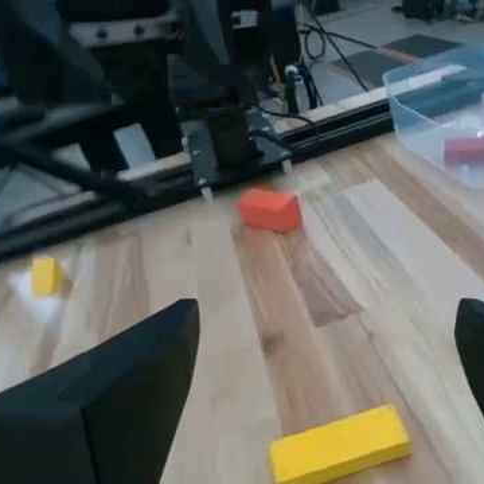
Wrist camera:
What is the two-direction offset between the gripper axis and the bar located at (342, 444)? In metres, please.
0.017 metres right, then 0.129 metres down.

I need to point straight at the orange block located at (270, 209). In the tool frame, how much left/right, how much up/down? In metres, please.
0.031 metres left, then 0.065 metres down.

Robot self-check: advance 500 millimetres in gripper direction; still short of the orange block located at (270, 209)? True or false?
False.

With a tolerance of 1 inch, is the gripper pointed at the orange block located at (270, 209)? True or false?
False.

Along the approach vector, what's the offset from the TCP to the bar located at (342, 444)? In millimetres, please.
Approx. 88 millimetres.

